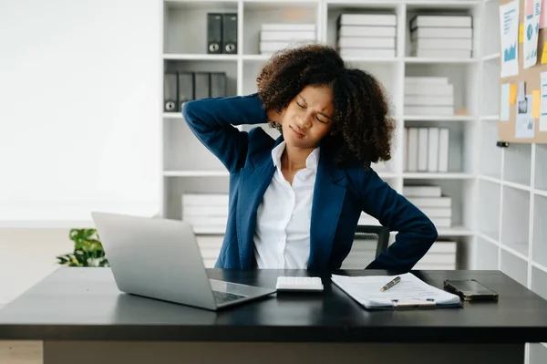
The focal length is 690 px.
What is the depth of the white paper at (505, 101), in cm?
344.5
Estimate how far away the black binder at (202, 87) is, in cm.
392.6
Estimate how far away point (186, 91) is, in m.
3.926
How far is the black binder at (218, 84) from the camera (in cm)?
393.4
